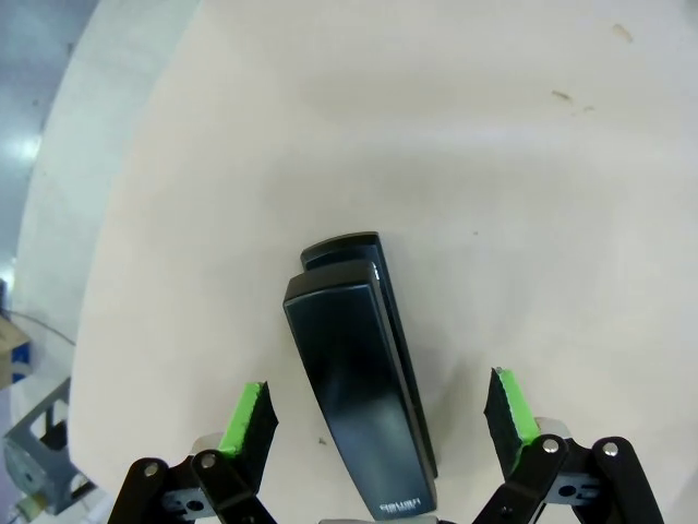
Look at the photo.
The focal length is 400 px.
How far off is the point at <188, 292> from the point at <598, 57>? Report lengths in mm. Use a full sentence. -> As the crow flies, the point at <598, 57> to the point at <188, 292> is 224 millimeters.
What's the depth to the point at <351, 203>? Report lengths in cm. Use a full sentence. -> The point at <351, 203> appears at a camera distance of 16.2 centimeters.
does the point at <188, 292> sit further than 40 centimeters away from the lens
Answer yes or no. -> no
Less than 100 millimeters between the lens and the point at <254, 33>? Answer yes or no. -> no
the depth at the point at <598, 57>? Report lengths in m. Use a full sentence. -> The depth of the point at <598, 57> is 0.140 meters.
